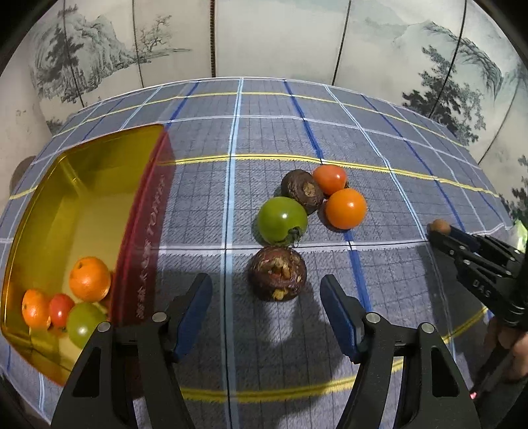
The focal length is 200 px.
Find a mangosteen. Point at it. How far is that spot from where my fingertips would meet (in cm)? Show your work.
Where the fingertips would meet: at (264, 276), depth: about 13.1 cm
Mangosteen: at (277, 274), depth: about 12.1 cm
Forward = object depth - fingertip depth = 12.1 - 13.1 = -1.0 cm
Right of the fingertips: about 0.8 cm
Down from the fingertips: about -0.4 cm
Distance = sqrt(forward^2 + right^2 + down^2) = sqrt((-1.0)^2 + 0.8^2 + (-0.4)^2) = 1.3 cm
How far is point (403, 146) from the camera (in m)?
0.281
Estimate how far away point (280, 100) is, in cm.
32.3
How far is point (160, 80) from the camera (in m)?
0.712
